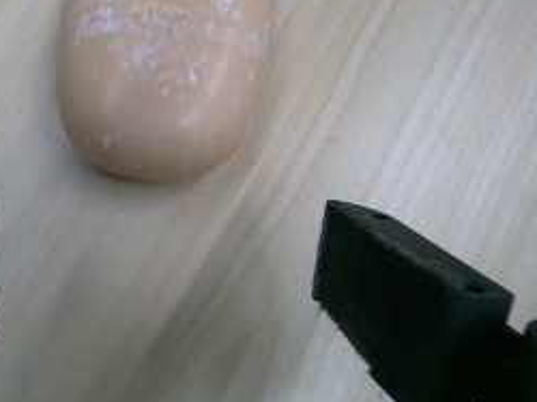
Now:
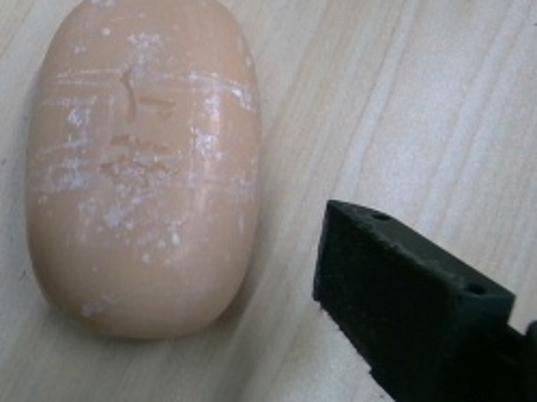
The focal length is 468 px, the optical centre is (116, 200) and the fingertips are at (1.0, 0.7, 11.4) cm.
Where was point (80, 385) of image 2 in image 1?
[91, 229]
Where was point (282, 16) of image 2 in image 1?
out of view
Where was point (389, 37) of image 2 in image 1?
out of view
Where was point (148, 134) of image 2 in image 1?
out of view
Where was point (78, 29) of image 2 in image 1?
out of view
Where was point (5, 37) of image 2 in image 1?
out of view
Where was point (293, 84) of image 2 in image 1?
out of view
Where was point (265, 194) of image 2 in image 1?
[273, 76]
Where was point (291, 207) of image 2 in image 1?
[293, 95]
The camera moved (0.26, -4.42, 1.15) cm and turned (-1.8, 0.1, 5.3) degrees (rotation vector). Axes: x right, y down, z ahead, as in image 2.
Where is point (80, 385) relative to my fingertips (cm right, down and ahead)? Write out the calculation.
Same point in image 1: (91, 229)
Lens distortion: small
With the camera's turn undone = (91, 229) rotated by (1.8, -0.1, -5.3) degrees = (92, 217)
Parallax in y = 217 - 385 = -168 px
Pixels from centre = 217 - 200 = 17 px
Depth = (focal length * move down - pixels from centre * move ahead) / parallax = (468 * (-4.42) - 17 * 1.15) / (-168) = (-2068.56 - 19.55) / (-168) = -2088.11 / (-168) = 12.4 cm
Right of the camera = (x - centre x) * depth / focal length = (80 - 116) * 12.4 / 468 = -1.0 cm
Down from the camera = (y - centre y) * depth / focal length = (385 - 200) * 12.4 / 468 = 4.9 cm
Offset = (right, down, depth) - fingertips = (-1.0, 4.9, 12.4) - (1.0, 0.7, 11.4) = (-2.0, 4.2, 1.0) cm
Is that point where the fingertips would close? no
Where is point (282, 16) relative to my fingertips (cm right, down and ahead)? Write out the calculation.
Same point in image 1: out of view, so can't triangulate
Depth ≈ 14.0 cm
Right of the camera = (x - centre x) * depth / focal length = (282 - 116) * 14.0 / 468 = 5.0 cm
Down from the camera = (y - centre y) * depth / focal length = (16 - 200) * 14.0 / 468 = -5.5 cm
Offset = (right, down, depth) - fingertips = (5.0, -5.5, 14.0) - (1.0, 0.7, 11.4) = (4.0, -6.2, 2.6) cm
Is that point where the fingertips would close? no
